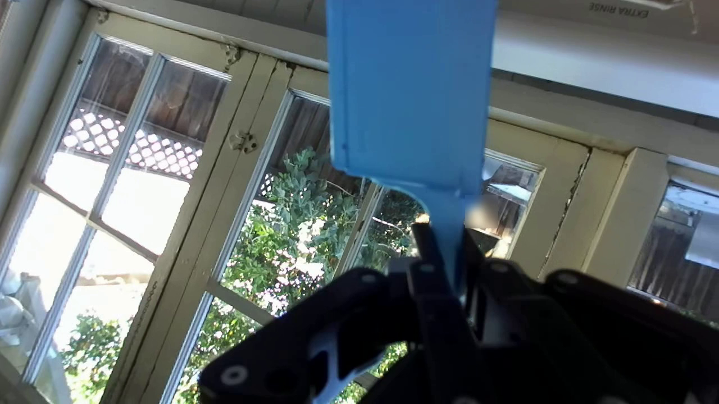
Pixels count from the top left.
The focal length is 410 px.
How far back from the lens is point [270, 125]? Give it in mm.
812 millimeters
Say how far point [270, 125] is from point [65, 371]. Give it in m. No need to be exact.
0.78 meters
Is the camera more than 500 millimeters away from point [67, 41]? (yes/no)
yes
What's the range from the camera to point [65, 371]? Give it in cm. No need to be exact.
98 centimeters
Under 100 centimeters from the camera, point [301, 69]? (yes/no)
yes
